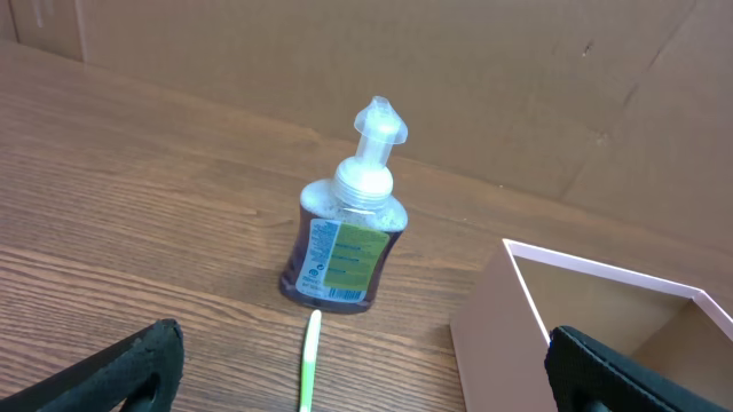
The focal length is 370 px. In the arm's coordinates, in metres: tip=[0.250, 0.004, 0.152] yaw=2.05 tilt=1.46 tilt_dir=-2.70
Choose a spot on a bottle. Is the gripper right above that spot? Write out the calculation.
Bottle: pixel (352, 212)
Going straight down, the gripper lands: below the picture
Offset right in the picture ≈ 0.008 m
Offset up in the picture ≈ 0.152 m
Picture right, in the arm's axes = (cos(yaw), sin(yaw)) = (cos(2.05), sin(2.05)) = (-0.461, 0.887)
Picture up, in the arm's axes = (-sin(yaw), cos(yaw)) = (-0.887, -0.461)
Move = offset right * picture right + offset up * picture up = 0.008 * (-0.461, 0.887) + 0.152 * (-0.887, -0.461) = (-0.139, -0.063) m
New position = tip + move = (0.250, 0.004) + (-0.139, -0.063) = (0.111, -0.059) m
Length of the move = sqrt((-0.139)^2 + (-0.063)^2) = 0.153 m
Lined up (within 0.02 m)? 0.153 >= 0.02, so no
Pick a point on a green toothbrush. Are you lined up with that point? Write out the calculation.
Green toothbrush: pixel (314, 324)
Going straight down, the gripper lands: below the picture
Offset right in the picture ≈ 0.005 m
Offset up in the picture ≈ 0.128 m
Picture right, in the arm's axes = (cos(yaw), sin(yaw)) = (cos(2.05), sin(2.05)) = (-0.461, 0.887)
Picture up, in the arm's axes = (-sin(yaw), cos(yaw)) = (-0.887, -0.461)
Move = offset right * picture right + offset up * picture up = 0.005 * (-0.461, 0.887) + 0.128 * (-0.887, -0.461) = (-0.116, -0.055) m
New position = tip + move = (0.250, 0.004) + (-0.116, -0.055) = (0.134, -0.051) m
Length of the move = sqrt((-0.116)^2 + (-0.055)^2) = 0.128 m
Lined up (within 0.02 m)? 0.128 >= 0.02, so no
